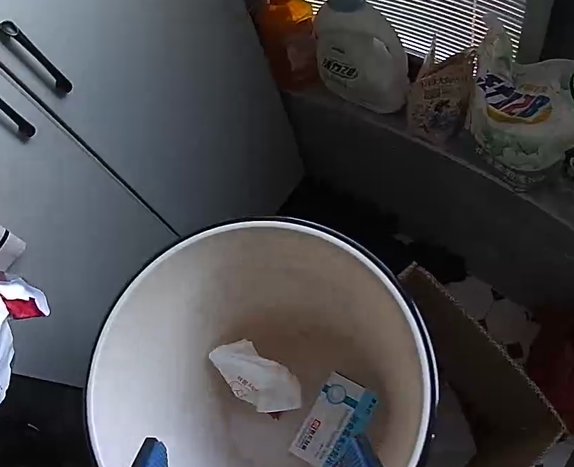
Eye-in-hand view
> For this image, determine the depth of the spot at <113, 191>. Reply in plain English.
Along the camera's viewing axis, the spot at <113, 191> is 565 millimeters out.
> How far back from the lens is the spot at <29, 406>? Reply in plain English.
From where the picture was taken, the spot at <29, 406> is about 554 millimeters away.
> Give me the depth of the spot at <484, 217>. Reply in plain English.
Relative to the camera, the spot at <484, 217> sits at a depth of 729 millimeters.
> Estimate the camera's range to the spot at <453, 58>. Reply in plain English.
The spot at <453, 58> is at a depth of 551 millimeters.
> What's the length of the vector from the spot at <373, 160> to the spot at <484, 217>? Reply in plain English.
The Euclidean distance from the spot at <373, 160> to the spot at <484, 217> measures 234 millimeters.
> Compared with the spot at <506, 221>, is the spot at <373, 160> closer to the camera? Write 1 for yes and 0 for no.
0
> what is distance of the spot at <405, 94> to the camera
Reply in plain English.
The distance between the lens and the spot at <405, 94> is 674 millimeters.
